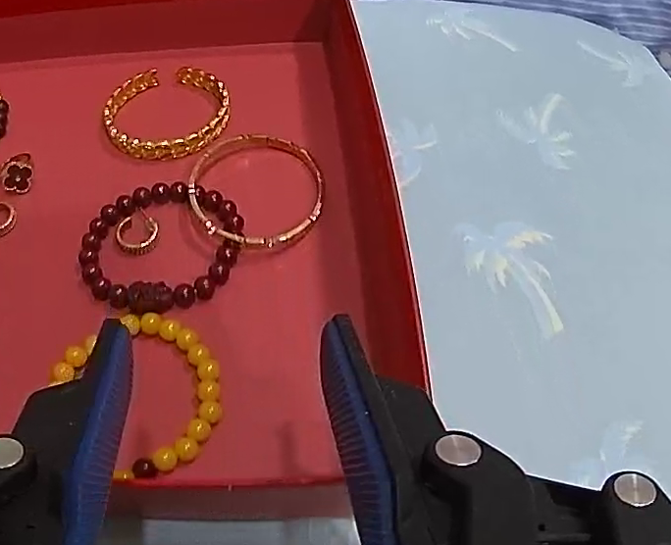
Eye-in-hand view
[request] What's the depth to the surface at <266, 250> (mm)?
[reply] That's 229 millimeters.
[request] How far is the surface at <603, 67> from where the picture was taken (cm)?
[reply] Close to 31.4 centimeters.
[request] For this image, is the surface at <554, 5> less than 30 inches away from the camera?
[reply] yes
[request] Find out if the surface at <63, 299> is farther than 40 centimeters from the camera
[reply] no
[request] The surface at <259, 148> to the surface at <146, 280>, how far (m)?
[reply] That's roughly 0.080 meters.
